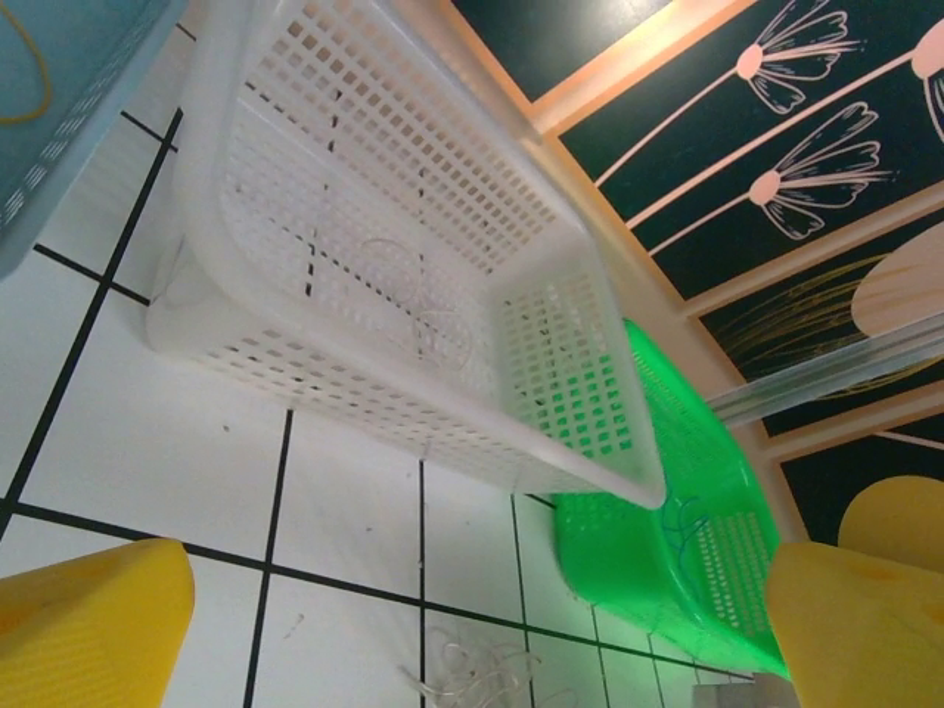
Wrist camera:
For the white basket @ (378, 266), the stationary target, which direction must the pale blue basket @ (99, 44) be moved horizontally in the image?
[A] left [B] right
[B] right

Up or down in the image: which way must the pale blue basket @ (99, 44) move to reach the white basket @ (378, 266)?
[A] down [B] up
[A] down

